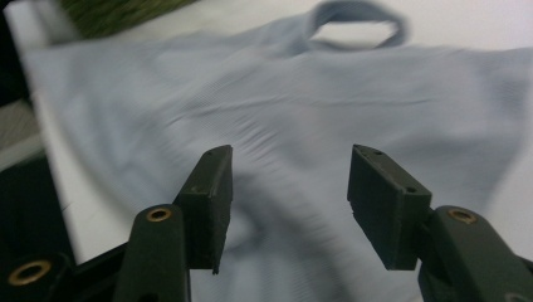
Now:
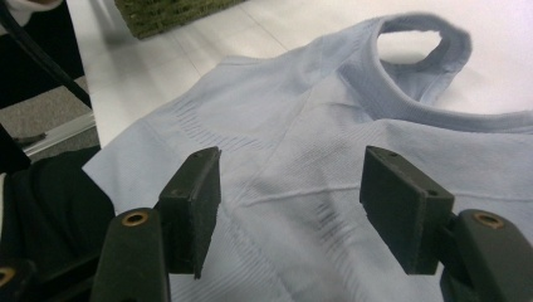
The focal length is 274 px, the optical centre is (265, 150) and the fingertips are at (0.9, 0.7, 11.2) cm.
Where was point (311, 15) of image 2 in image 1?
[255, 13]
